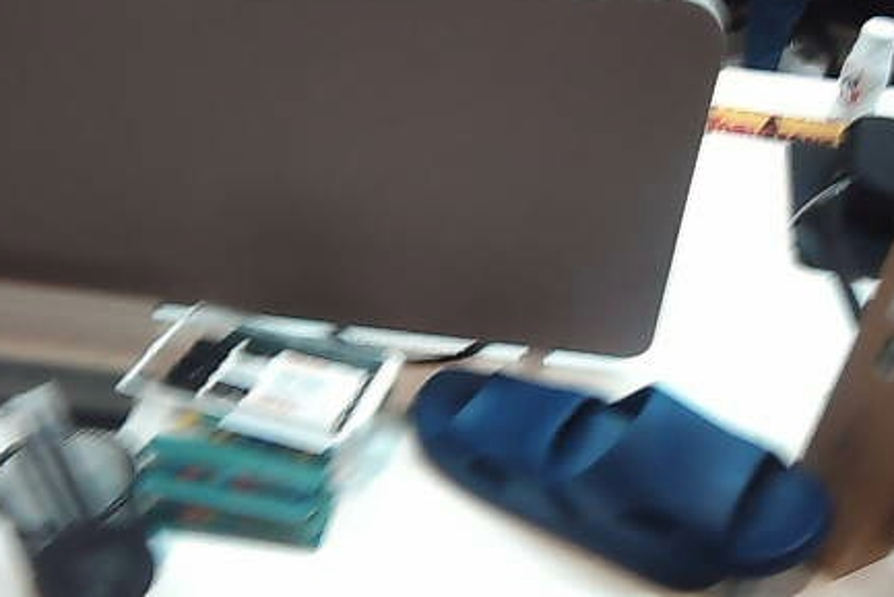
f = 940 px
Query: How wide should I open the fingers to get around the blue slipper @ (641,480)? Measure in centimeters. Digits only.
Result: 12.5
Query: If you measured the blue slipper @ (641,480) with a tape, what would you get along its longest side? Measure in centimeters. Digits only.
Result: 32.3
Query: Range to the dark cup @ (85,546)? Measure in centimeters. Digits only.
Result: 57.5
Query: What's the distance to the blue slipper @ (641,480) from the camera position? Measure in centimeters. Digits only.
Result: 63.1
